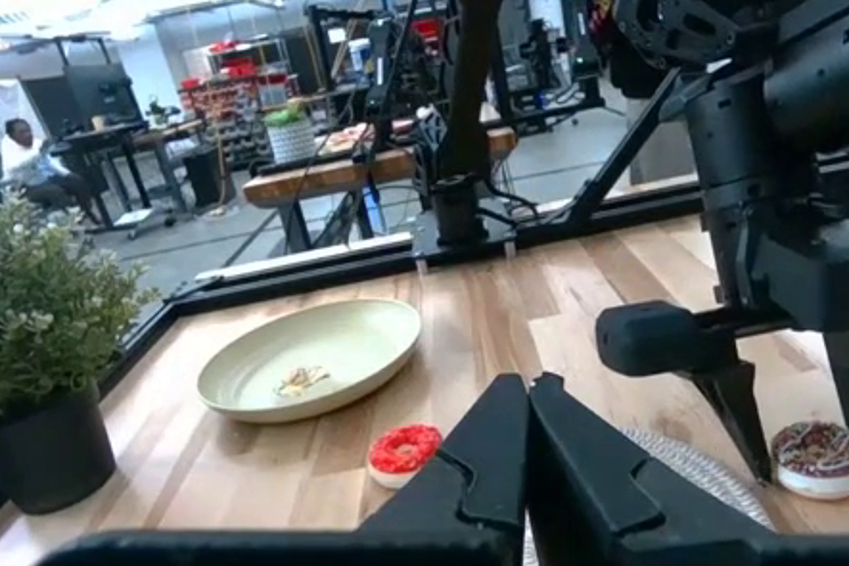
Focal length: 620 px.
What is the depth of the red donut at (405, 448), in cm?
39.7
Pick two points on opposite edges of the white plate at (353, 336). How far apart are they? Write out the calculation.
Real span ≈ 19.5 cm
Opposite edges: (201, 398), (419, 326)
Span in the image = √((419 − 201)² + (398 − 326)²) = 230 px
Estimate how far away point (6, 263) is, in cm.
37.2
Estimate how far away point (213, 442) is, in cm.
48.7
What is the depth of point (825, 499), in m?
0.305
